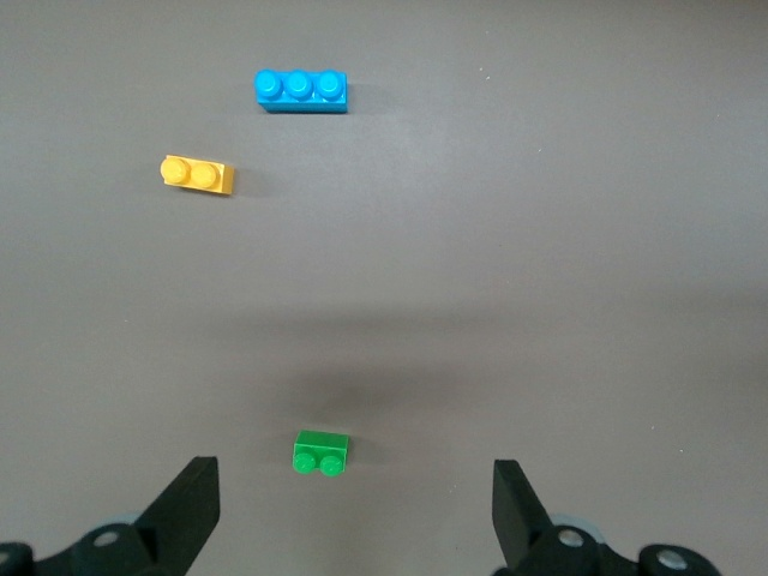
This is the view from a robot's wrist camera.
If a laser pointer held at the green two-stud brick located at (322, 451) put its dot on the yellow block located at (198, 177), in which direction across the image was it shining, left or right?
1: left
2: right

1: left

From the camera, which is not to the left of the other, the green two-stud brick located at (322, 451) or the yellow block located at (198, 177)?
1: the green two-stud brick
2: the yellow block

1: the green two-stud brick

